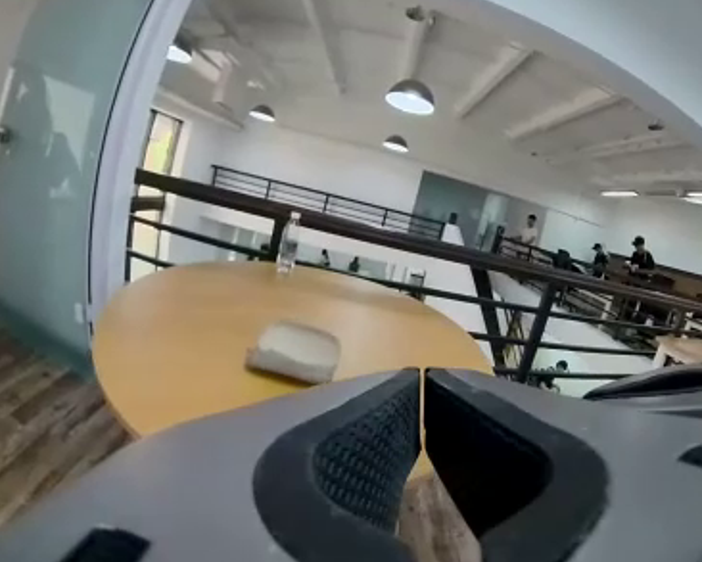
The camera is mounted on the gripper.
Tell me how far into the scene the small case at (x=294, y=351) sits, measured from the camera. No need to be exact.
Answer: Depth: 60 cm.
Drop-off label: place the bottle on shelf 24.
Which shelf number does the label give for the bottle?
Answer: Shelf 24
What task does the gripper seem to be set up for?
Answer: It seems to be approaching a table, perhaps to pick up the pale, rounded object lying on it.
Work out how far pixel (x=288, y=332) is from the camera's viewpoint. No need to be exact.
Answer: Somewhere near 64 cm.
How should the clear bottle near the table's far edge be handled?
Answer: Grip it gently around the middle and keep it upright so it doesn't tip over the edge.
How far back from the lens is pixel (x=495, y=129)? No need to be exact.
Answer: About 547 cm from the camera.
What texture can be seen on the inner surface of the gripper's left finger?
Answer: A grid of small raised bumps
